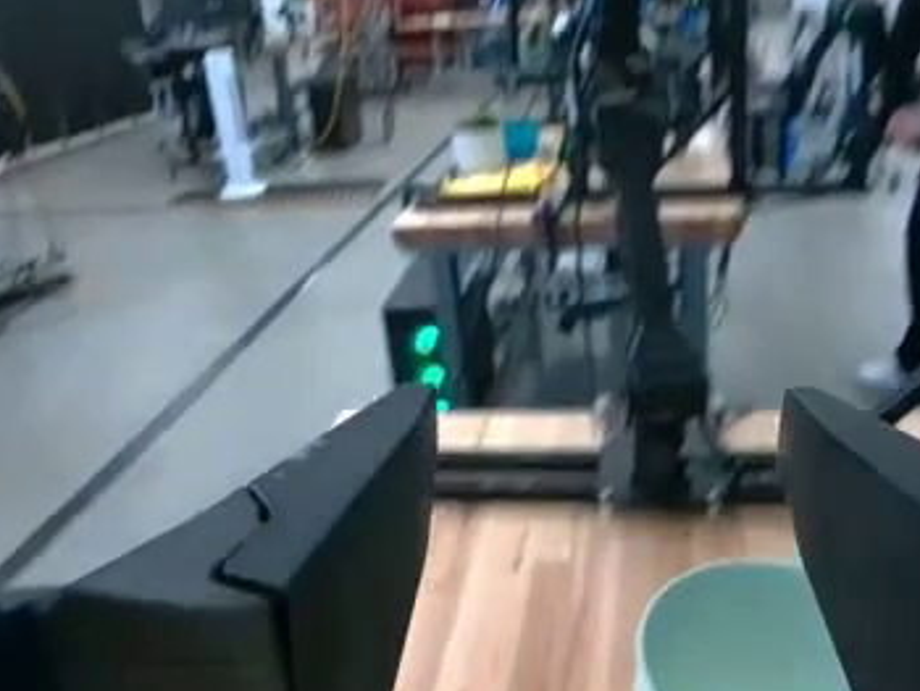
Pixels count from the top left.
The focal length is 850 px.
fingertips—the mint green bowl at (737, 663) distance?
405 mm

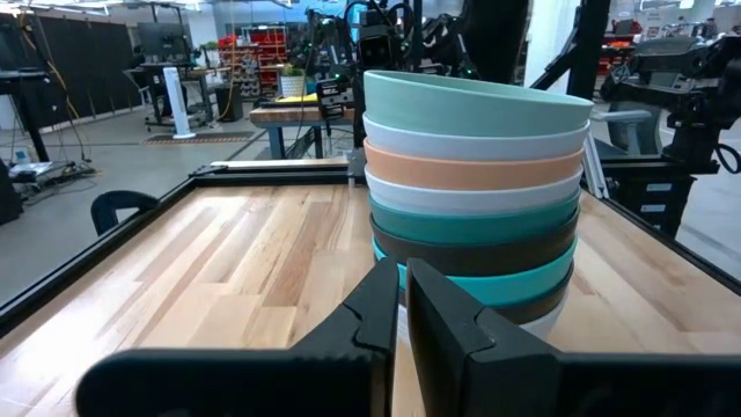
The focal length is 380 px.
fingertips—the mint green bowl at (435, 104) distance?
120 mm

